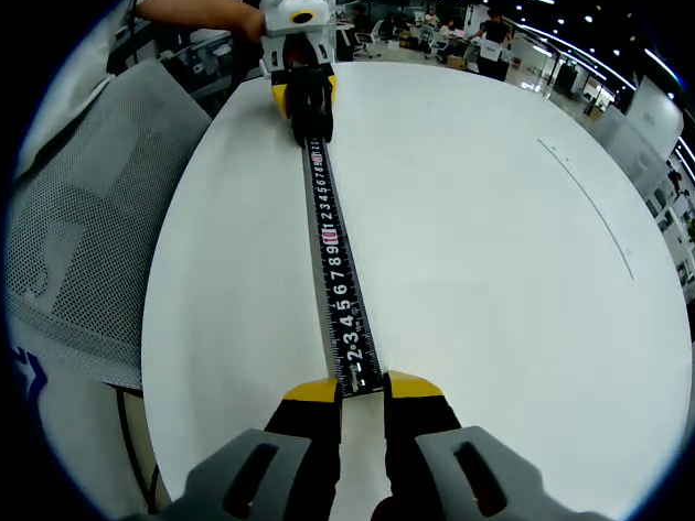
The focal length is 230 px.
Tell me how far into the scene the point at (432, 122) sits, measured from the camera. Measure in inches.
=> The point at (432, 122) sits about 10.8 in away.
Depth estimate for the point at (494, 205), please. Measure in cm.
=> It's roughly 19.4 cm from the lens.
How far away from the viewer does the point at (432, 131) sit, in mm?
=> 260 mm.
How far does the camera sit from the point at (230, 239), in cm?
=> Depth: 18.2 cm.
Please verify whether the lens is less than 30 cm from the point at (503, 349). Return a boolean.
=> true
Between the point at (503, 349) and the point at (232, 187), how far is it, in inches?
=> About 11.1 in apart.
